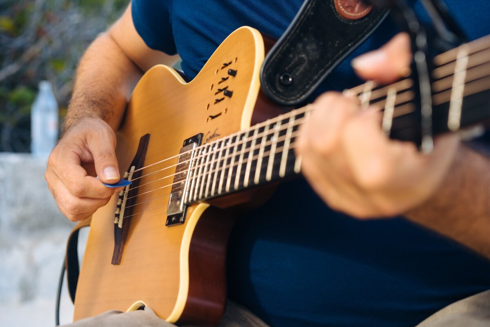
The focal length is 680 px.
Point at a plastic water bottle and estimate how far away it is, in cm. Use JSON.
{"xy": [43, 122], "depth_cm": 149.2}
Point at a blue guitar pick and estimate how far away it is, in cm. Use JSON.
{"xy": [118, 184], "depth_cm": 69.6}
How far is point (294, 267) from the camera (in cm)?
60.3
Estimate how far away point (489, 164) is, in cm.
46.7
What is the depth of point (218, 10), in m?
0.738
